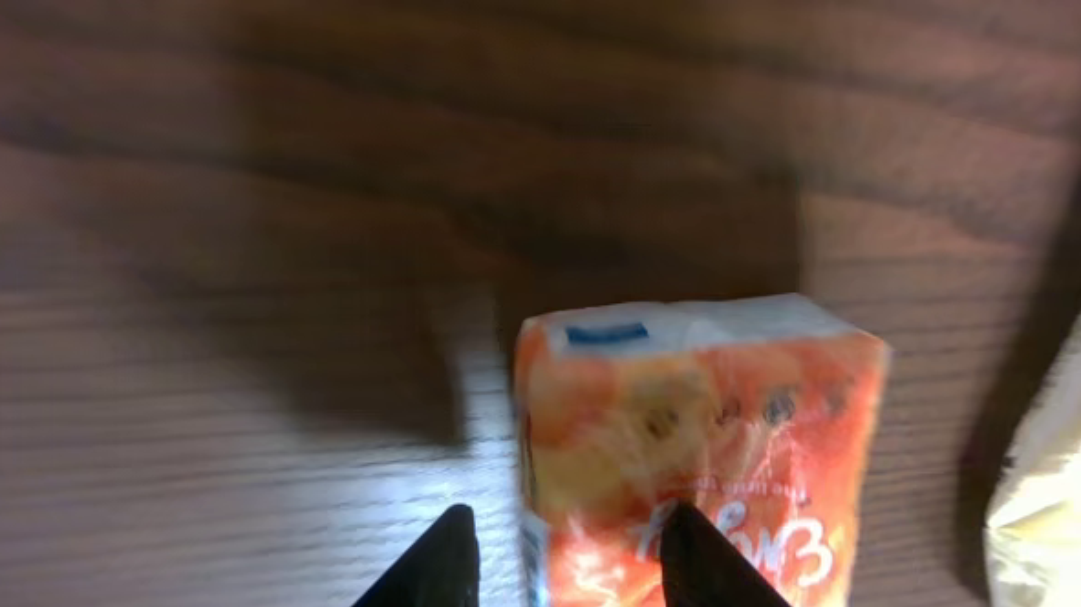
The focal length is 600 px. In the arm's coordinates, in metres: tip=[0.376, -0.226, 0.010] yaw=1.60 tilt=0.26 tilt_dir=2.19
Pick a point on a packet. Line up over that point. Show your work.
Packet: at (697, 403)
Going straight down, the gripper lands at: (559, 540)
Offset right in the image ~ 0.017 m
Offset up in the image ~ 0.029 m
Image right, in the arm's axes = (cos(yaw), sin(yaw)) = (cos(1.60), sin(1.60)) = (-0.029, 1.000)
Image up, in the arm's axes = (-sin(yaw), cos(yaw)) = (-1.000, -0.029)
Move = offset right * image right + offset up * image up = 0.017 * (-0.029, 1.000) + 0.029 * (-1.000, -0.029) = (-0.029, 0.016) m
New position = tip + move = (0.376, -0.226) + (-0.029, 0.016) = (0.347, -0.210) m
Length of the move = sqrt((-0.029)**2 + 0.016**2) = 0.033 m
Lined up before the move (within 0.02 m)? 0.033 >= 0.02, so no
